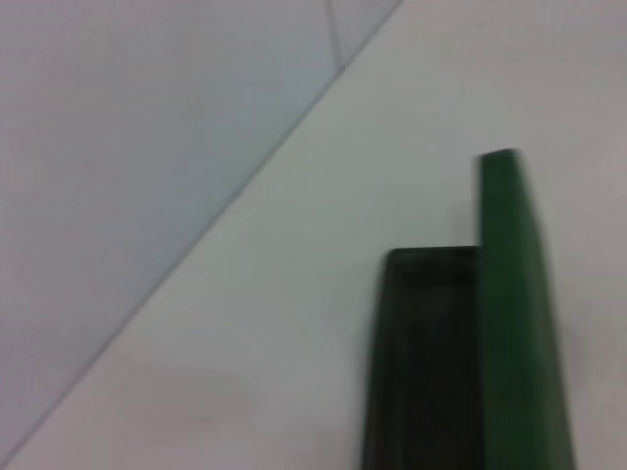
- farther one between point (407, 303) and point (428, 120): point (428, 120)
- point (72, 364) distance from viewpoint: 12.4 inches
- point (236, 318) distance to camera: 12.7 inches
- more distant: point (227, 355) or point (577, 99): point (577, 99)
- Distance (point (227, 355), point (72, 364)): 3.3 inches
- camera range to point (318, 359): 11.5 inches
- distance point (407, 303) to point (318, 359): 2.0 inches
